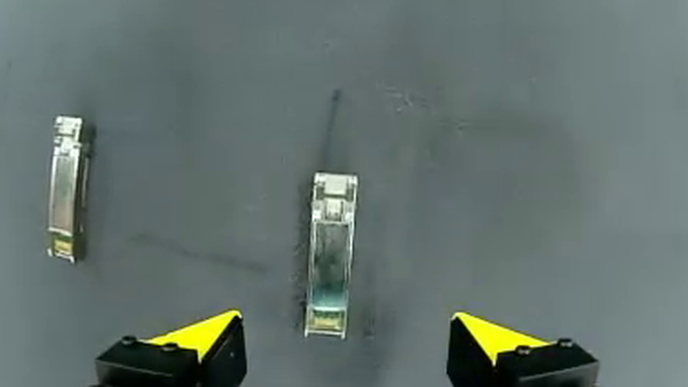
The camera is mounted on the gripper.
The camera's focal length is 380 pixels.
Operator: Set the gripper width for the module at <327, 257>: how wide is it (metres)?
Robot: My estimate is 0.016 m.
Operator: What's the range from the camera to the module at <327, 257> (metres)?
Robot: Roughly 0.132 m from the viewpoint.
